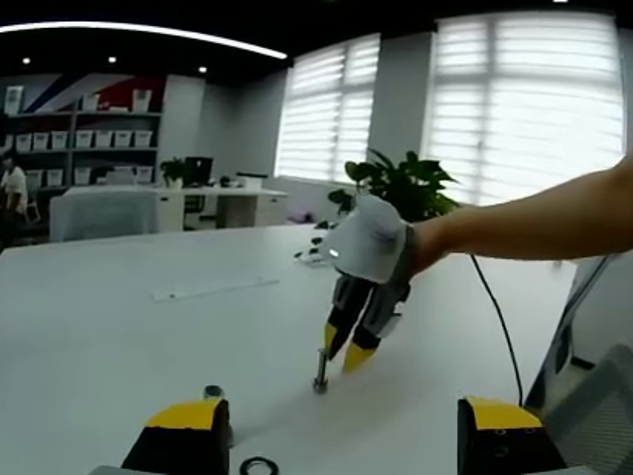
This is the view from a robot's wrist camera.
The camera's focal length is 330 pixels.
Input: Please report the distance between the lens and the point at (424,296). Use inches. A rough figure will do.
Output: The camera sees the point at (424,296) at a depth of 30 in.
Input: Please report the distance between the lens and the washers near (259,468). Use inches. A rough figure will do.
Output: The camera sees the washers near (259,468) at a depth of 10 in.
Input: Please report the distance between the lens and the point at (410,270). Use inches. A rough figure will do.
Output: The camera sees the point at (410,270) at a depth of 13 in.
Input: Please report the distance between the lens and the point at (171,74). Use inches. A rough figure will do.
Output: The camera sees the point at (171,74) at a depth of 185 in.
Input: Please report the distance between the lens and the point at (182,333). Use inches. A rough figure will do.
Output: The camera sees the point at (182,333) at a depth of 18 in.
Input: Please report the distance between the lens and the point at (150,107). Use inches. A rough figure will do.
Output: The camera sees the point at (150,107) at a depth of 179 in.
